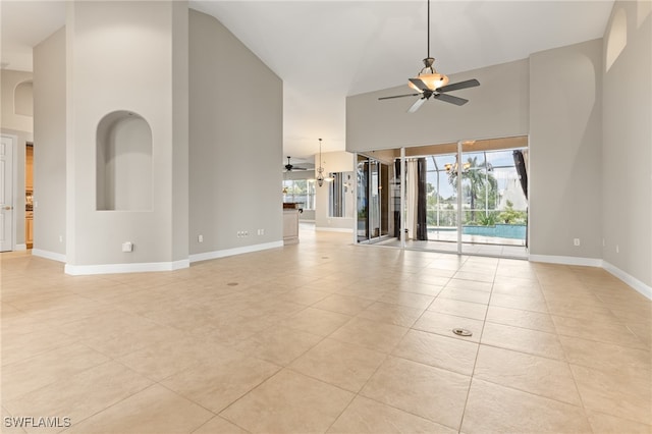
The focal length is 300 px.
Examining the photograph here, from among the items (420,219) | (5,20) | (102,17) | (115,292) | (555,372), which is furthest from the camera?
(420,219)

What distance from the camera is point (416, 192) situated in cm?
874

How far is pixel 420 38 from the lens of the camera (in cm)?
591

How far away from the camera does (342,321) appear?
2803 mm

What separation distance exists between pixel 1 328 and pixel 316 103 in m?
8.15

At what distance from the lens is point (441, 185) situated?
314 inches

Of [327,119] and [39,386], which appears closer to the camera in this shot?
[39,386]

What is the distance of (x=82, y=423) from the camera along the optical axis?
1.47 m

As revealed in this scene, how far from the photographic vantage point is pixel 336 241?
9359 millimetres

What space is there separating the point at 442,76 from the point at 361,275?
3.04 metres

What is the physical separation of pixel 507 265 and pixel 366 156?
4499mm

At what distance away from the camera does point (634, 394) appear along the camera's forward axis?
1721 millimetres

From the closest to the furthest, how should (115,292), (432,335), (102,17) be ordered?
(432,335)
(115,292)
(102,17)

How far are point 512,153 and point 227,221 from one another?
7.14m

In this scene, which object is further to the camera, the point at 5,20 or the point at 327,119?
the point at 327,119

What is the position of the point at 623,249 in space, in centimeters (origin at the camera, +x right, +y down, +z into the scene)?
(432, 47, 441)

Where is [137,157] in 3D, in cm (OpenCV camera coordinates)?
(-325, -103, 523)

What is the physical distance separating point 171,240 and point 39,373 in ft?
10.4

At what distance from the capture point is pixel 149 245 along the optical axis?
16.0 feet

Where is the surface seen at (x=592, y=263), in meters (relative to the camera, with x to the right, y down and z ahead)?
(4.81, 0.84, 5.48)

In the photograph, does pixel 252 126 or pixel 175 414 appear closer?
pixel 175 414

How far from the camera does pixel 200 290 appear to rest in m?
3.80

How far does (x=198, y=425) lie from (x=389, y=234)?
28.3 feet
